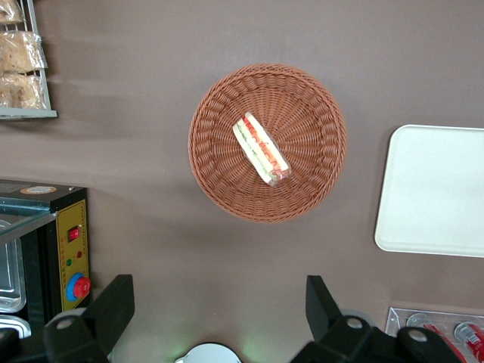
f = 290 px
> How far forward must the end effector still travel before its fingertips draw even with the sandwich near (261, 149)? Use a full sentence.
To be level with the sandwich near (261, 149), the gripper must still advance 35.6 centimetres.
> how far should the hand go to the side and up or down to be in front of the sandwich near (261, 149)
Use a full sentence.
For a straight-on approach to the sandwich near (261, 149), shift the end effector 4.4 centimetres right and 5.6 centimetres up.
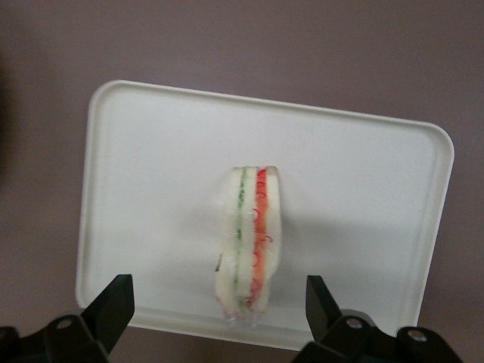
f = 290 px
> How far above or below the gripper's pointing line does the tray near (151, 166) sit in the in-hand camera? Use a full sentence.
In the gripper frame, the vertical correction needed to align with the tray near (151, 166) is 4.7 centimetres up.
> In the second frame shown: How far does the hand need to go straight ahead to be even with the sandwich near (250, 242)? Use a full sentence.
Counting only the direction the gripper points, the sandwich near (250, 242) is ahead of the jaw tips by 10.1 centimetres.
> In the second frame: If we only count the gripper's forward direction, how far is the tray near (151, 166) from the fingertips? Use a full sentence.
The forward offset of the tray near (151, 166) from the gripper's fingertips along the gripper's axis is 15.8 centimetres.
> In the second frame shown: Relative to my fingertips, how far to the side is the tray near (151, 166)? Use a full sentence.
The side offset from the fingertips to the tray near (151, 166) works out to 8.5 centimetres left.
